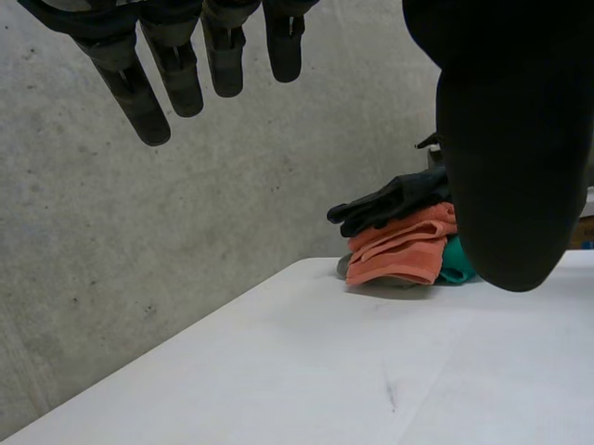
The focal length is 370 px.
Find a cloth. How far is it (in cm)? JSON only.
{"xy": [457, 271], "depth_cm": 60.4}
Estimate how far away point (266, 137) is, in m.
0.956
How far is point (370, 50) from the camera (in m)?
1.332
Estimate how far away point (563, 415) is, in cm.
31.1
